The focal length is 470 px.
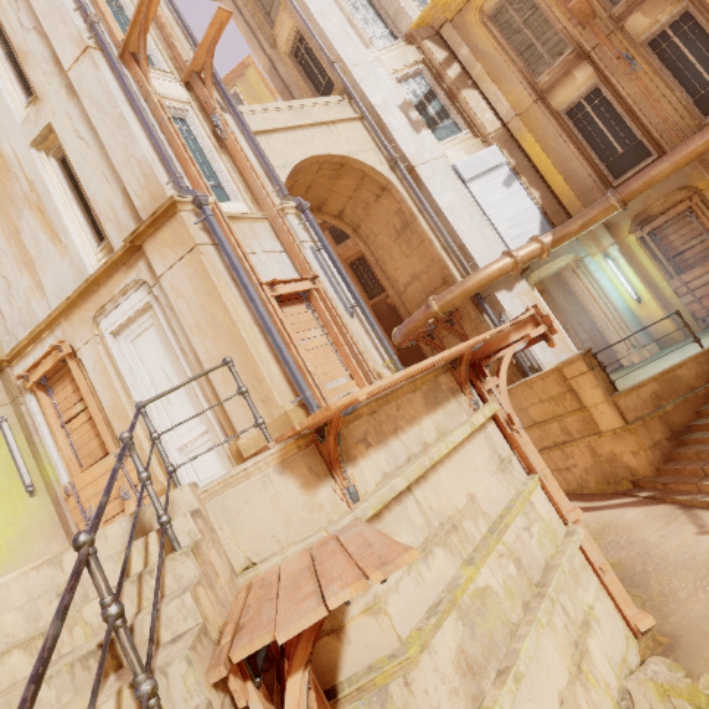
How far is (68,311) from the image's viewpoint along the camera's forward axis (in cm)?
884

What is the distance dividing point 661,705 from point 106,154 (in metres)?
12.0

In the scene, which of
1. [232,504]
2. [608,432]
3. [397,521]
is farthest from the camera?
[608,432]

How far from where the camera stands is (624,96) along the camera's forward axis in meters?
13.3

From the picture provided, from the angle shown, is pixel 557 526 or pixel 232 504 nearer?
pixel 232 504

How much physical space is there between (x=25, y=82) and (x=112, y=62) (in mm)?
3158

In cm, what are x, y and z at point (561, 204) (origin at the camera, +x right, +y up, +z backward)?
(607, 446, -1466)

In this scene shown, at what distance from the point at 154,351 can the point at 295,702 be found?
7036 mm

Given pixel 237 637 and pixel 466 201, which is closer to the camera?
pixel 237 637

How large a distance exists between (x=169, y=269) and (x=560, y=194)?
11664mm

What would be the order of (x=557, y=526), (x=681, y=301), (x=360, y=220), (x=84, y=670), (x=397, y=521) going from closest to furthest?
(x=84, y=670)
(x=397, y=521)
(x=557, y=526)
(x=681, y=301)
(x=360, y=220)

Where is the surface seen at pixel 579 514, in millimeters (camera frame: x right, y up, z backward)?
(3402, -2458, -7566)

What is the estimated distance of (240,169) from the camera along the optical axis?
1026cm

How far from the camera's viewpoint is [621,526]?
33.6ft

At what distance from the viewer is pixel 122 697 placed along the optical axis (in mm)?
2221

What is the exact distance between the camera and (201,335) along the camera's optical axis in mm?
7808

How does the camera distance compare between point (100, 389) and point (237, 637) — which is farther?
point (100, 389)

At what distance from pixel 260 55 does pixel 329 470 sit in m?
18.1

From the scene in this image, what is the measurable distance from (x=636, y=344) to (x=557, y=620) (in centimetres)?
1001

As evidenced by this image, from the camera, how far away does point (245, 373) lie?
757 cm

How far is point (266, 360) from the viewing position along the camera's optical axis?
760 cm

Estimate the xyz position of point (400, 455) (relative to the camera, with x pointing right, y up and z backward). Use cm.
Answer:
(52, -122, -571)

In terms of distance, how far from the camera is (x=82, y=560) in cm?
199
